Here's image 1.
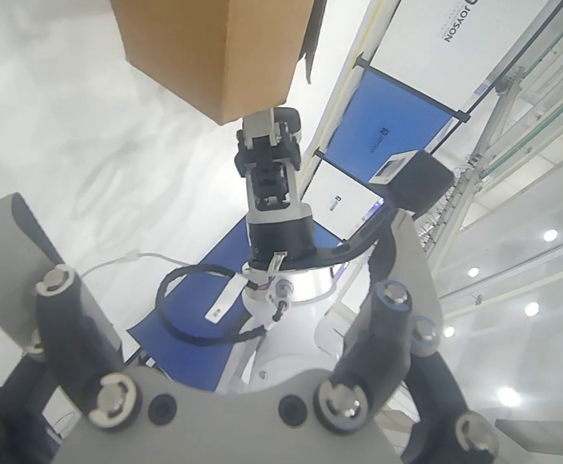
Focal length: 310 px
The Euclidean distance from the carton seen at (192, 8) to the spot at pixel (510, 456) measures 7.74 m.
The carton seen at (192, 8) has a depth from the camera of 0.11 m.
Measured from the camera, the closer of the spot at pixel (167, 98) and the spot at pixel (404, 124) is the spot at pixel (167, 98).
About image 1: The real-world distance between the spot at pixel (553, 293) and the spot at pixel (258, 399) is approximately 6.04 m.
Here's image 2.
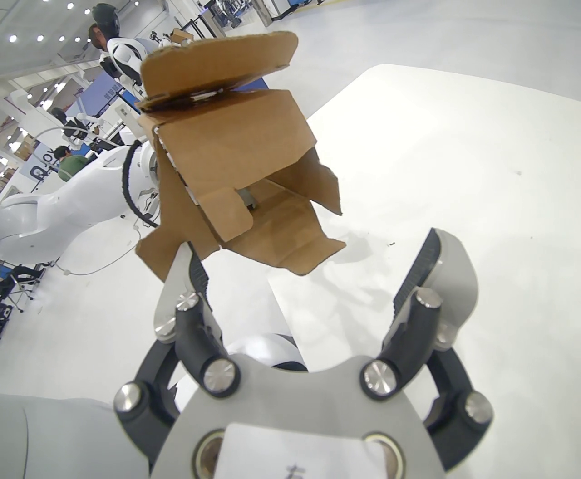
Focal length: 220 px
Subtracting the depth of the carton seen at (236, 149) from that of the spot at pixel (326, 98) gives 1.99 m.
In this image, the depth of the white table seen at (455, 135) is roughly 0.39 m.
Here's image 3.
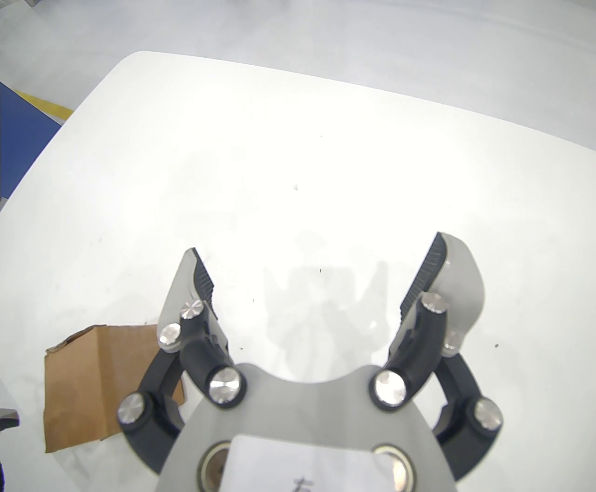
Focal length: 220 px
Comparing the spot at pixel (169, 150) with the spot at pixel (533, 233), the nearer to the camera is the spot at pixel (533, 233).
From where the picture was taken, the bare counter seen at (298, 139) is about 0.30 m away.
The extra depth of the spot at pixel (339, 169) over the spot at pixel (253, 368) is 0.22 m.
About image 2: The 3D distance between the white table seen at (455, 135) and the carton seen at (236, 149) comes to 0.44 m.
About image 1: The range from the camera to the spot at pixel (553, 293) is 4.71 m.
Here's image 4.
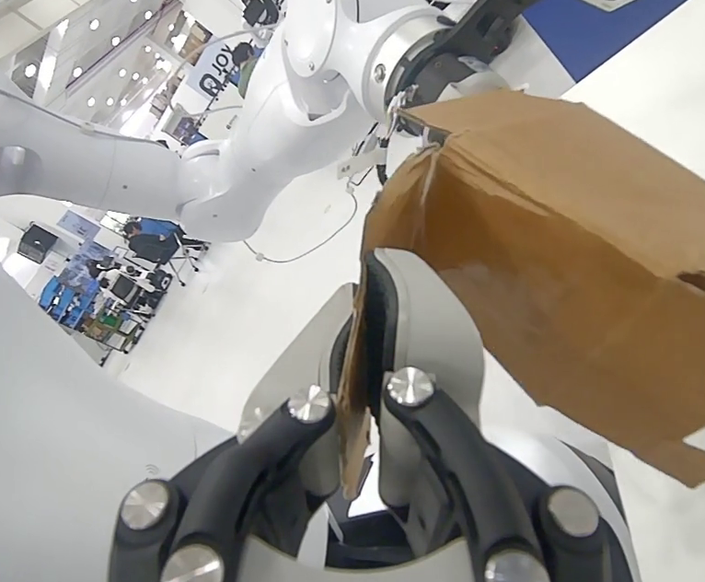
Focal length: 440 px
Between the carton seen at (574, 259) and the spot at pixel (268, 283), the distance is 2.94 m.
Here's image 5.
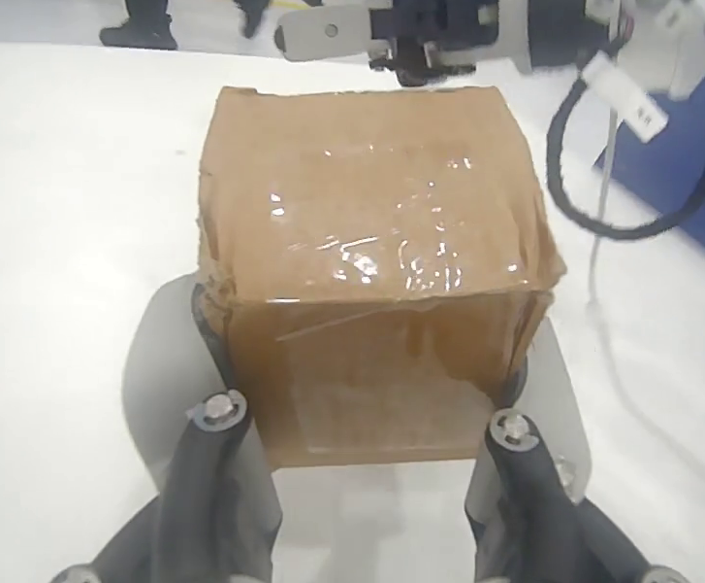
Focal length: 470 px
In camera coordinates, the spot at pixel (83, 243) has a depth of 0.26 m.
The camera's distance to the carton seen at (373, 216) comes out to 0.10 m.
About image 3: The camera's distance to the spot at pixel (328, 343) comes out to 0.22 m.
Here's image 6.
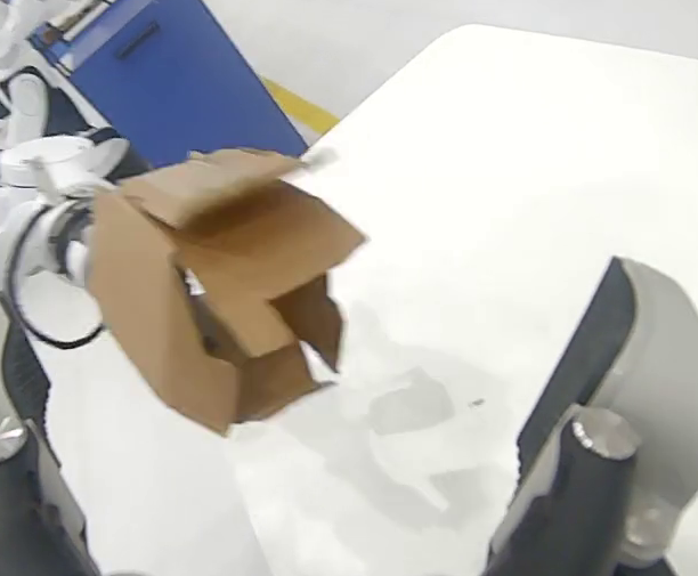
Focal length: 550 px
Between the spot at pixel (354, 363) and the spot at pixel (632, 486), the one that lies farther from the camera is the spot at pixel (354, 363).
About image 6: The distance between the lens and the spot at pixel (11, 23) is 1.90 m.
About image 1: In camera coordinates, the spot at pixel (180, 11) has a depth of 0.12 m.
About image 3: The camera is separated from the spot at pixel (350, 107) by 0.31 m.
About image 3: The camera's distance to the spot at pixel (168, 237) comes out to 0.28 m.
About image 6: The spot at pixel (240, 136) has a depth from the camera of 1.60 m.
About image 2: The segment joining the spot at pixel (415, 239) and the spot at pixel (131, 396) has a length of 0.35 m.
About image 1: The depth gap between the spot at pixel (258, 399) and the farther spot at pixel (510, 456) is 5.58 m.
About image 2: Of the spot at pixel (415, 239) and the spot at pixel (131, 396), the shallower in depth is the spot at pixel (131, 396).
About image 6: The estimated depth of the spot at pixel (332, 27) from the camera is 2.86 m.
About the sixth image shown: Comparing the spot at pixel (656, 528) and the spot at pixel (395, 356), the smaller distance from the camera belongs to the spot at pixel (656, 528).
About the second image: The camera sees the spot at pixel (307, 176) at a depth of 0.17 m.
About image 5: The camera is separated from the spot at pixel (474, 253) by 0.10 m.
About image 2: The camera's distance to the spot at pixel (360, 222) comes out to 0.39 m.
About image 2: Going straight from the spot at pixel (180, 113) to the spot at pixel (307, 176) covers 0.10 m.
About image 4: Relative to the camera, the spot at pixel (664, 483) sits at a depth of 0.30 m.
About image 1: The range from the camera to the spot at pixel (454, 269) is 6.24 m.
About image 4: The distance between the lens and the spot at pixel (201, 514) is 0.07 m.
